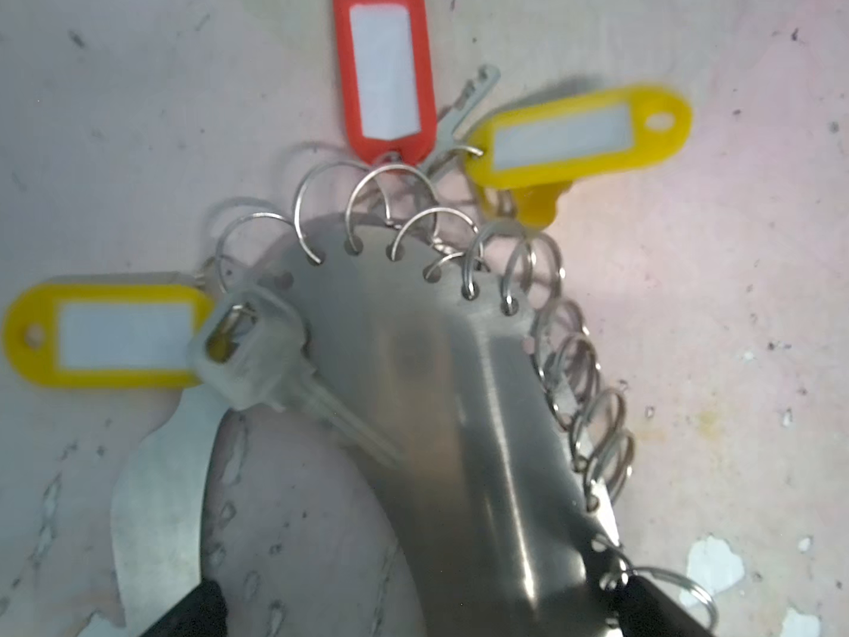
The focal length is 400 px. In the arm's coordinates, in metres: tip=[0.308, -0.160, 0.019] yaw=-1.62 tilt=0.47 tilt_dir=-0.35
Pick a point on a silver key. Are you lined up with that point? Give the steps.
Silver key: at (245, 352)
Going straight down, the gripper lands at: (408, 577)
Offset right in the image ~ -0.039 m
Offset up in the image ~ 0.054 m
Image right, in the arm's axes = (cos(yaw), sin(yaw)) = (cos(-1.62), sin(-1.62)) = (-0.049, -0.999)
Image up, in the arm's axes = (-sin(yaw), cos(yaw)) = (0.999, -0.049)
Move = offset right * image right + offset up * image up = -0.039 * (-0.049, -0.999) + 0.054 * (0.999, -0.049) = (0.056, 0.036) m
New position = tip + move = (0.308, -0.160) + (0.056, 0.036) = (0.364, -0.124) m
Distance to move = sqrt(0.056**2 + 0.036**2) = 0.067 m
Lined up (within 0.02 m)? 0.067 >= 0.02, so no
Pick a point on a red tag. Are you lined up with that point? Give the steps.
Red tag: at (380, 2)
Going straight down, the gripper lands at: (408, 577)
Offset right in the image ~ -0.008 m
Offset up in the image ~ 0.134 m
Image right, in the arm's axes = (cos(yaw), sin(yaw)) = (cos(-1.62), sin(-1.62)) = (-0.049, -0.999)
Image up, in the arm's axes = (-sin(yaw), cos(yaw)) = (0.999, -0.049)
Move = offset right * image right + offset up * image up = -0.008 * (-0.049, -0.999) + 0.134 * (0.999, -0.049) = (0.134, 0.001) m
New position = tip + move = (0.308, -0.160) + (0.134, 0.001) = (0.442, -0.159) m
Distance to move = sqrt(0.134**2 + 0.001**2) = 0.134 m
Lined up (within 0.02 m)? 0.134 >= 0.02, so no
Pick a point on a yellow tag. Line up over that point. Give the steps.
Yellow tag: at (86, 335)
Going straight down, the gripper lands at: (408, 577)
Offset right in the image ~ -0.075 m
Offset up in the image ~ 0.058 m
Image right, in the arm's axes = (cos(yaw), sin(yaw)) = (cos(-1.62), sin(-1.62)) = (-0.049, -0.999)
Image up, in the arm's axes = (-sin(yaw), cos(yaw)) = (0.999, -0.049)
Move = offset right * image right + offset up * image up = -0.075 * (-0.049, -0.999) + 0.058 * (0.999, -0.049) = (0.062, 0.072) m
New position = tip + move = (0.308, -0.160) + (0.062, 0.072) = (0.370, -0.088) m
Distance to move = sqrt(0.062**2 + 0.072**2) = 0.095 m
Lined up to begin with (within 0.02 m)? 0.095 >= 0.02, so no
